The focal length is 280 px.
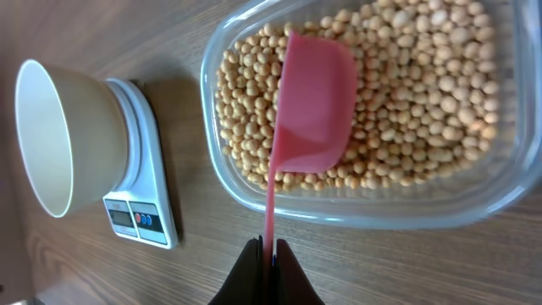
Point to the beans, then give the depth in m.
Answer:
(406, 102), 0.137 m

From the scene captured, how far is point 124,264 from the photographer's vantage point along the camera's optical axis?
449 mm

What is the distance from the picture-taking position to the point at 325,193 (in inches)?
5.67

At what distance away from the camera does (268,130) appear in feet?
0.52

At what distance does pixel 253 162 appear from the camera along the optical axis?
0.16 m

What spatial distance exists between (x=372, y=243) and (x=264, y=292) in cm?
14.8

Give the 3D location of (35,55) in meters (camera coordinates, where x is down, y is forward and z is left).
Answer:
(-0.202, 0.567, 0.485)

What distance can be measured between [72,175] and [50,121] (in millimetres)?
152

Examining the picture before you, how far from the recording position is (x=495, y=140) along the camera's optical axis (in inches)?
4.38

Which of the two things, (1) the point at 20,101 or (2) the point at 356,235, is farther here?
(1) the point at 20,101

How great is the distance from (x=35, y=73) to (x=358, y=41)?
0.34 m

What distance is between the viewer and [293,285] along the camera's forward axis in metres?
0.06

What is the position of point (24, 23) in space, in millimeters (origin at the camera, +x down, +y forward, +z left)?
(-274, 580, 518)

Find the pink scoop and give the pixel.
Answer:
(312, 102)

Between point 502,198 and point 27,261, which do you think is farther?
point 27,261

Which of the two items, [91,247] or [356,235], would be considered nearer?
[356,235]

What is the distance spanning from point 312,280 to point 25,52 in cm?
76.5

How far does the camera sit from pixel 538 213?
0.465ft

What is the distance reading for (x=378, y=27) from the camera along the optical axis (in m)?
0.14
